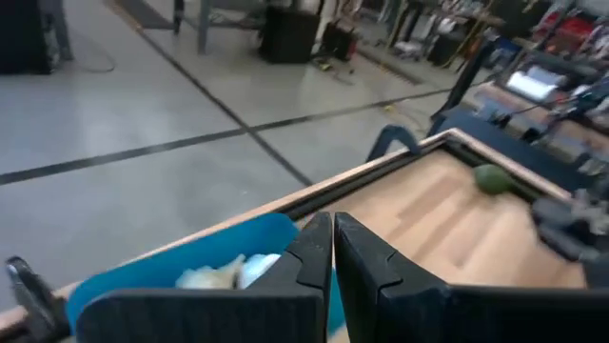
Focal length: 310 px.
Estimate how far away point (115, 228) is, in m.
1.312
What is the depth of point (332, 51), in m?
4.414
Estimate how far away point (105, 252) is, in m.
1.216
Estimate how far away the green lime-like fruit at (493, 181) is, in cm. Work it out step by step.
Actual size ≈ 6.0 cm
Endpoints: (489, 164), (496, 194)
Size in the image = sqrt((496 - 489)^2 + (194 - 164)^2) = 31 px
Distance from the camera = focal length * actual size / size in the image = 310 * 6.0 / 31 = 60.0 cm
